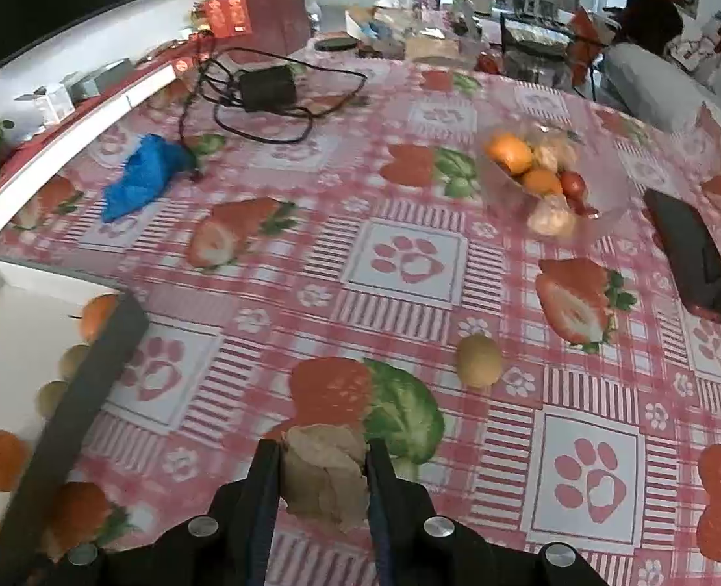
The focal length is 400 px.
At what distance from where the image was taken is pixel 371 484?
0.093 meters

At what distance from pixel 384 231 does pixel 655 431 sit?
22.2 cm

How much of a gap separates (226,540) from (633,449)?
21.1 centimetres

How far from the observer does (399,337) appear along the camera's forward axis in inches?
8.77

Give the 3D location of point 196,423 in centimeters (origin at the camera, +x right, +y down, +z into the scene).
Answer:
(-8.5, 6.7, 18.7)

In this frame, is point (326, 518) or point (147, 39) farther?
point (147, 39)

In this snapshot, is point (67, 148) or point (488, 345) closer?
point (488, 345)

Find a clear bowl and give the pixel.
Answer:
[604, 208]

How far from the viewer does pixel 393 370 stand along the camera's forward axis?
0.684 feet

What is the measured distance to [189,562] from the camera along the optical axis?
57mm

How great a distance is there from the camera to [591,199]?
10.87 inches

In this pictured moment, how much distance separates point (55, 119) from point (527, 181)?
6.399 feet

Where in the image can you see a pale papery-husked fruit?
(324,475)

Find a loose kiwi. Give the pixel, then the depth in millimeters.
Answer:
[479,361], 189 millimeters

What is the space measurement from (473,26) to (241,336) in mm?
1084

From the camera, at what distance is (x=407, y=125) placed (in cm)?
39.5

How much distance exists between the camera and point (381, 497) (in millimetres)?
85

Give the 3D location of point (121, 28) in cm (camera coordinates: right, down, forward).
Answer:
(-128.5, -158.5, 162.0)

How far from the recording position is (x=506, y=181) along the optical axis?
0.836 feet

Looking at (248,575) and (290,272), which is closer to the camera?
(248,575)
